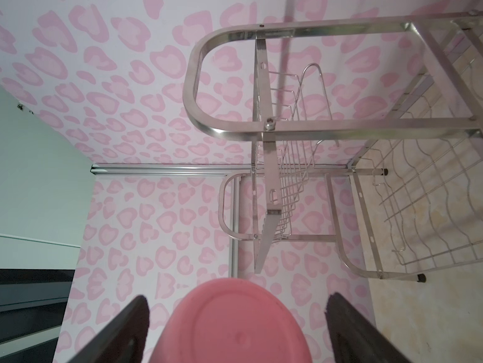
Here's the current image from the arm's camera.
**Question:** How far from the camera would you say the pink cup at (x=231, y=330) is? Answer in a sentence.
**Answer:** From the lens, the pink cup at (x=231, y=330) is about 3.2 inches away.

